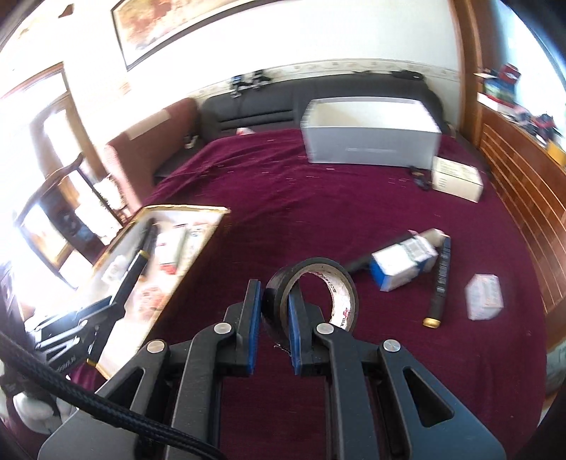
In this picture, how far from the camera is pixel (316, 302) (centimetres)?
24.5 centimetres.

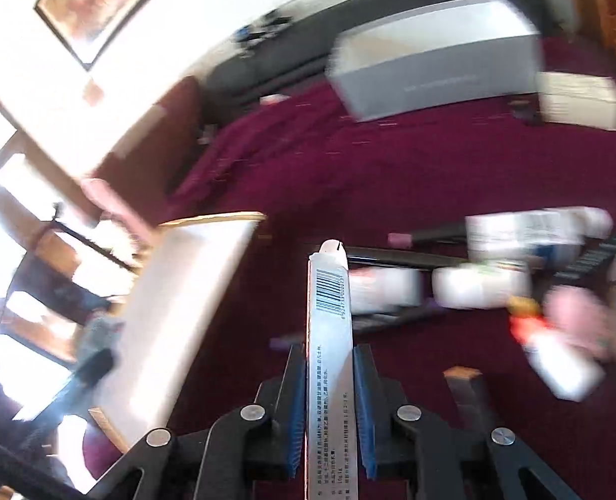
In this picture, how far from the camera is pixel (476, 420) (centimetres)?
14.1 centimetres.

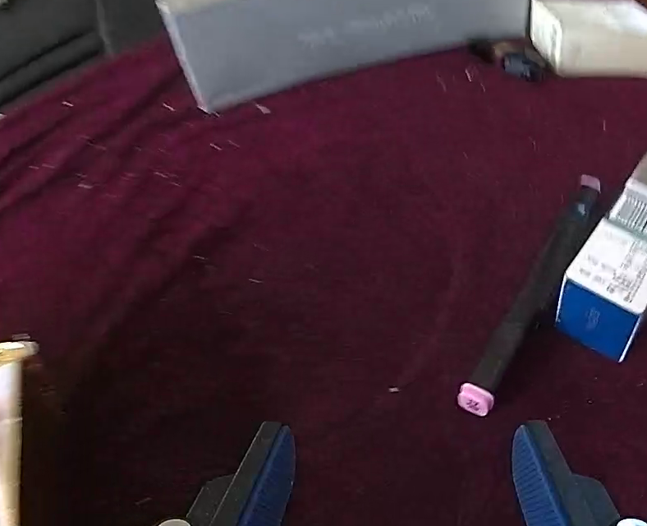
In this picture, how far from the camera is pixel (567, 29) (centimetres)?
31.3 centimetres.

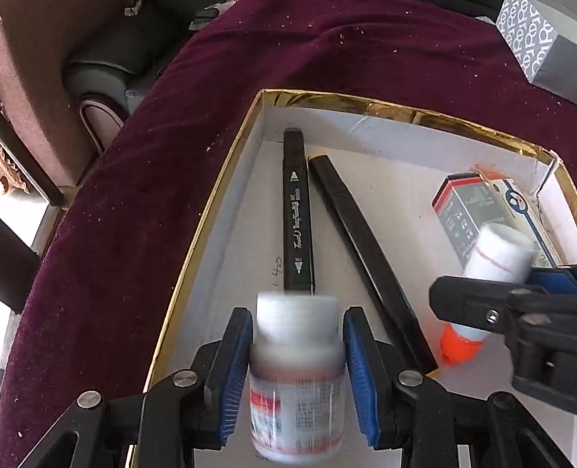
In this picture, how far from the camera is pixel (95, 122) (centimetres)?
102.6 centimetres.

